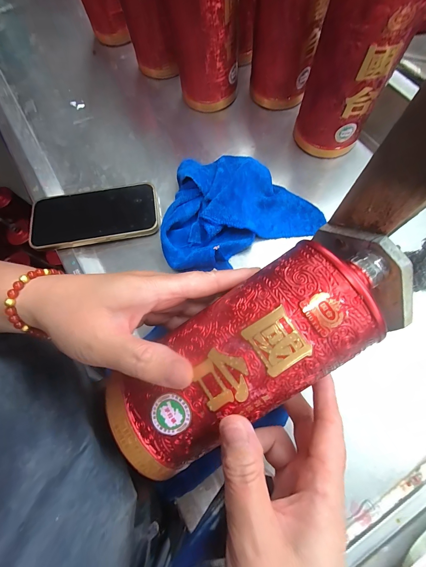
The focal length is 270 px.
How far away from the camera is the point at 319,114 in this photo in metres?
0.323

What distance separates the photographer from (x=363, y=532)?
0.230 metres

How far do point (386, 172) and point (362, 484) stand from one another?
273mm

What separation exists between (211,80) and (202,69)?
0.67 inches

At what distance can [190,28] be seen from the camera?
0.329 m

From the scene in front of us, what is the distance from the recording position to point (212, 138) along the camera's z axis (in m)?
0.390

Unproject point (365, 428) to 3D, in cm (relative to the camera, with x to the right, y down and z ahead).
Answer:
(15.8, 15.0, 27.5)

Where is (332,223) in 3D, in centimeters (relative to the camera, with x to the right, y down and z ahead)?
(10.0, -5.0, 22.1)

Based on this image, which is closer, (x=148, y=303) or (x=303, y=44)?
(x=148, y=303)

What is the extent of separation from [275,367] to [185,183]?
253 millimetres

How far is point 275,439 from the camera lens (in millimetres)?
192

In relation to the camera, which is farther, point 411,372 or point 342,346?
point 411,372

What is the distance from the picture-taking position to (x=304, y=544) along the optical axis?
0.414ft

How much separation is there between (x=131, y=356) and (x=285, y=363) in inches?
3.38

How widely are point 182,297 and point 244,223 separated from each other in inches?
6.37

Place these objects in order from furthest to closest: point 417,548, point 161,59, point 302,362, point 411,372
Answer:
1. point 161,59
2. point 411,372
3. point 417,548
4. point 302,362

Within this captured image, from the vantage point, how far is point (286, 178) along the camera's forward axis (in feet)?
1.228

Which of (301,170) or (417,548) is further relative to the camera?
(301,170)

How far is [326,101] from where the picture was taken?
30.2cm

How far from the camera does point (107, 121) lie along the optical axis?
16.60 inches

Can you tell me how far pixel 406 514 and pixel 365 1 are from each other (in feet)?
1.428

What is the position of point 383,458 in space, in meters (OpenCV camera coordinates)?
(0.166, 0.170, 0.257)

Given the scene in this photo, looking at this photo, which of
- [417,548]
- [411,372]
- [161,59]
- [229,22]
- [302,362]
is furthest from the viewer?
[161,59]
